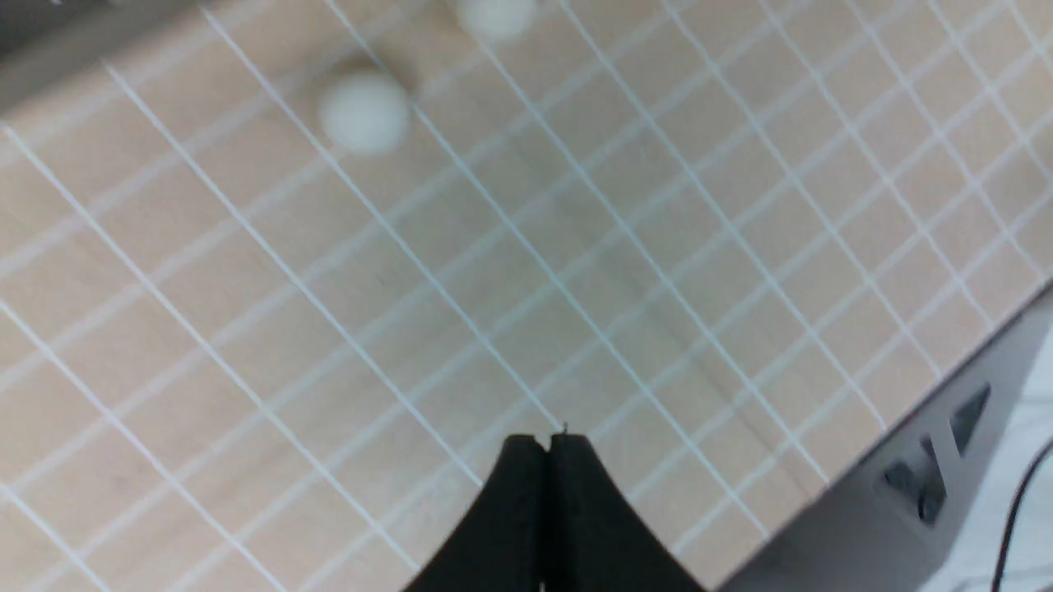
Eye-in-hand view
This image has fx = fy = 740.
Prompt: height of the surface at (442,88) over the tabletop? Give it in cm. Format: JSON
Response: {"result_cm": 0.0}

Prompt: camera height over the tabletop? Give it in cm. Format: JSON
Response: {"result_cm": 36.0}

